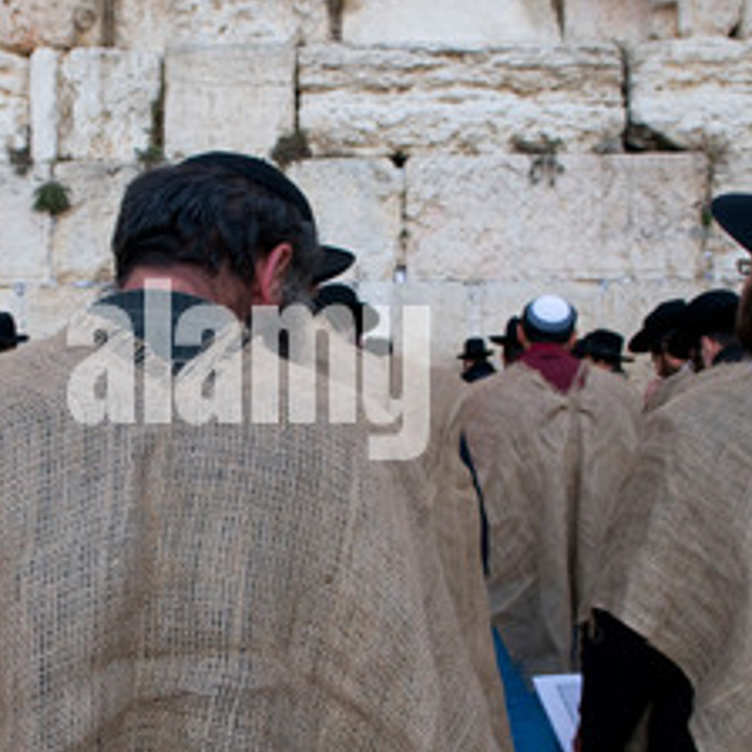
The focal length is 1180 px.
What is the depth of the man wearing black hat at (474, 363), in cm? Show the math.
Edges: (475, 336), (475, 382)
Physical size ≈ 27.1 cm
Apparent size = 382 - 336 = 46 px
Depth = focal length · physical size / apparent size = 1180 · 27.1 / 46 = 695.2 cm
